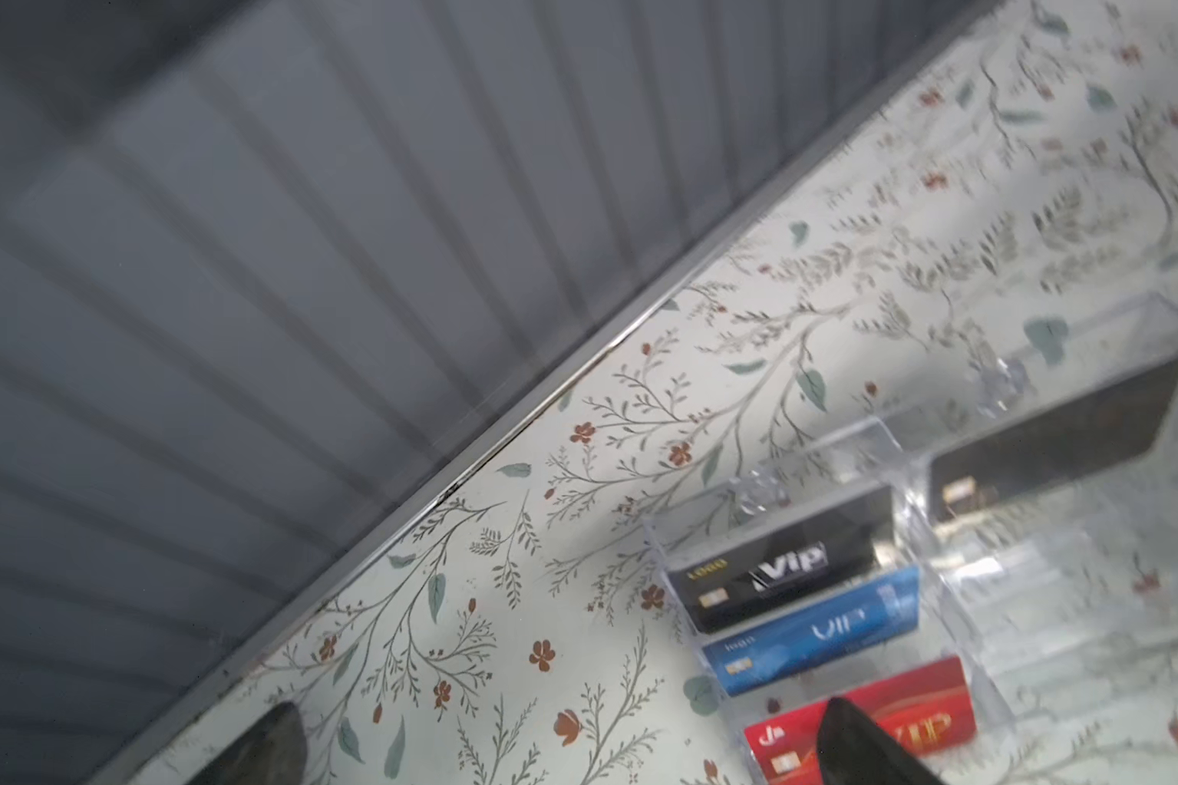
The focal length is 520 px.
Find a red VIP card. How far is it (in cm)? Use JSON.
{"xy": [918, 704], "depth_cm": 20.2}
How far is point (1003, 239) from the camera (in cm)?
32.4
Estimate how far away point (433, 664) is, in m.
0.340
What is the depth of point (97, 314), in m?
0.271
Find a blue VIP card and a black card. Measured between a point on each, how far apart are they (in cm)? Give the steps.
Blue VIP card: at (872, 614), depth ≈ 20.4 cm
Black card: at (815, 553), depth ≈ 20.1 cm
Gap across the image ≈ 3.3 cm
Depth gap = 20.4 − 20.1 = 0.3 cm
Straight-line distance = √(gap across the image² + depth gap²) = √(3.3² + 0.3²) = 3.3 cm
